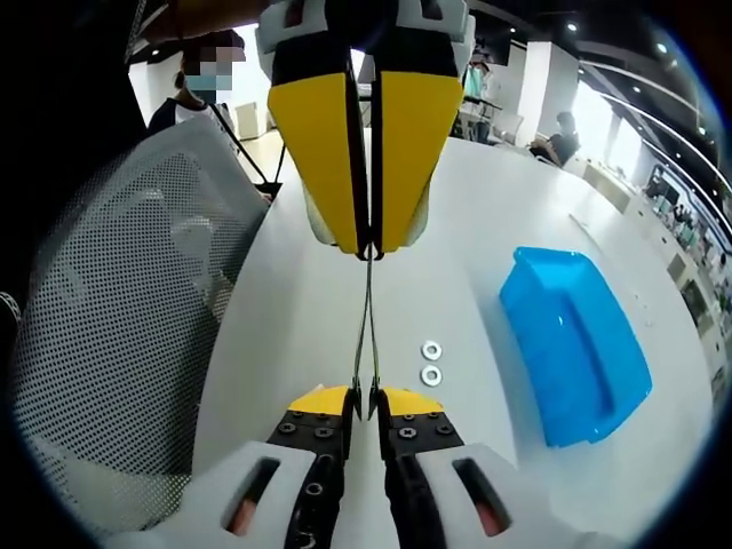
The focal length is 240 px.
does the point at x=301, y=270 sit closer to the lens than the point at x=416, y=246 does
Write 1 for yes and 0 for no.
1
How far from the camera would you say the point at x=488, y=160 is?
21.0 inches
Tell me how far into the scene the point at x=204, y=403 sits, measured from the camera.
4.9 inches
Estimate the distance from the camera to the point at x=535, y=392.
5.5 inches
